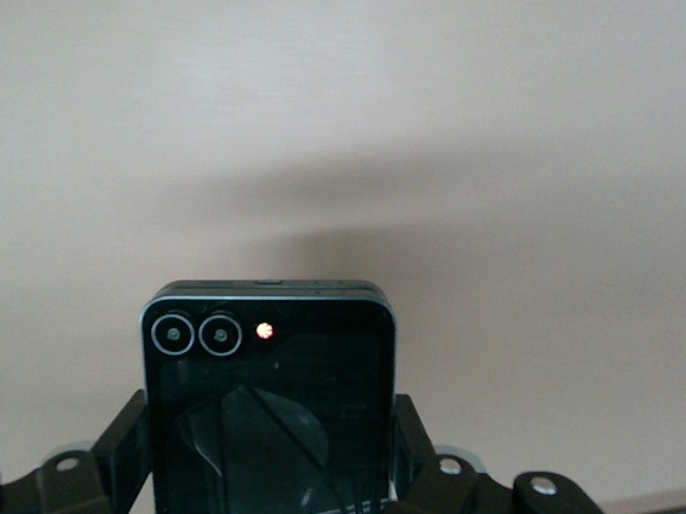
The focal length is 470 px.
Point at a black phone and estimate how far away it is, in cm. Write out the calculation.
Pixel: (270, 373)
Edge pixels: (148, 399), (392, 399)
Size in pixels = 392 - 148 = 244 px
Real size ≈ 6.9 cm
Distance = focal length * real size / size in pixels = 470 * 6.9 / 244 = 13.3 cm
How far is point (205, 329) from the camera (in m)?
0.127
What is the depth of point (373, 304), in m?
0.127
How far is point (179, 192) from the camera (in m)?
0.294
